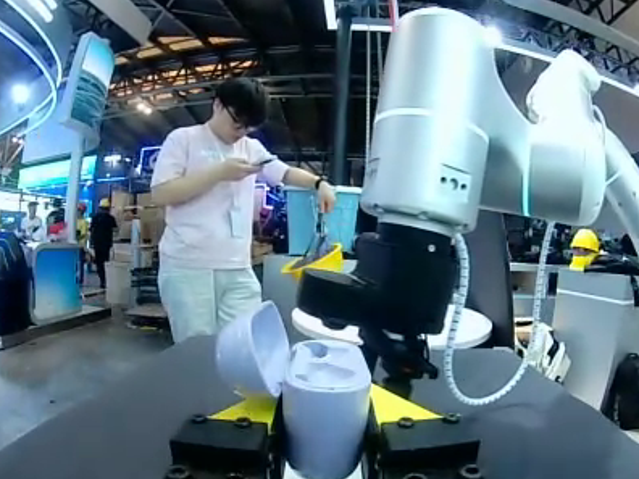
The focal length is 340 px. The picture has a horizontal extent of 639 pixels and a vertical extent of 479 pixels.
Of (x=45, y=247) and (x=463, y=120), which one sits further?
(x=45, y=247)

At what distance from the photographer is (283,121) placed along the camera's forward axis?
617.2cm

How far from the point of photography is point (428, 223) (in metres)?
0.234

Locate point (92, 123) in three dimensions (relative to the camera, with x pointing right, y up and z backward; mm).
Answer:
(-2284, 1210, -2738)

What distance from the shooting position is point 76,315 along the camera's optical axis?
2.675 metres

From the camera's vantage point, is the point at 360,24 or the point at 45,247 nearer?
the point at 45,247

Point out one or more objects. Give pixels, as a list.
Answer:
- earbud case [325,383]

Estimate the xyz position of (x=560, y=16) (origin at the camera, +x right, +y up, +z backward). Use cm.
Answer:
(190.6, 183.1, -175.6)

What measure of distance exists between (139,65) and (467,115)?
264.42 inches

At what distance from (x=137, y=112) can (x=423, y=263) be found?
6.660 m

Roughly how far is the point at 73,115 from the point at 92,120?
34.3 cm

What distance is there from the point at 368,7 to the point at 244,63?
118.04 inches

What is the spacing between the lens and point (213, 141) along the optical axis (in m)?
1.174

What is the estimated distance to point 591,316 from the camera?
143.4 centimetres

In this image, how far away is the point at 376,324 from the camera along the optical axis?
23.5cm

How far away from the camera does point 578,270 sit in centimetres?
160.5

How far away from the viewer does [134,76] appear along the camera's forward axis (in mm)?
5107

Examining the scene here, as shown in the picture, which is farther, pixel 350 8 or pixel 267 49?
pixel 267 49
